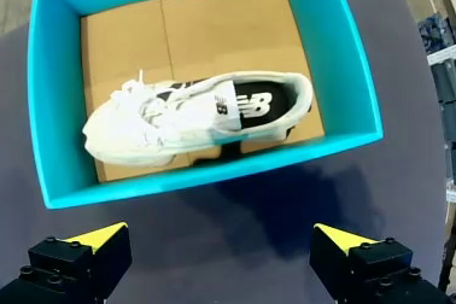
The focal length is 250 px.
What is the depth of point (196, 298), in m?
0.358
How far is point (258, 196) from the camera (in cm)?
36.9
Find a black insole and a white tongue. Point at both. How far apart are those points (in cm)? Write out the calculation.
Black insole: at (262, 99), depth: about 32.0 cm
White tongue: at (206, 110), depth: about 26.2 cm
Difference in the image plane: about 7.0 cm
Depth difference = 32.0 - 26.2 = 5.8 cm
Total distance = sqrt(difference in the image plane^2 + depth difference^2) = sqrt(7.0^2 + 5.8^2) = 9.1 cm
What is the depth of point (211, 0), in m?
0.368
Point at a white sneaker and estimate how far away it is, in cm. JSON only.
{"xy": [150, 123], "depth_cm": 27.6}
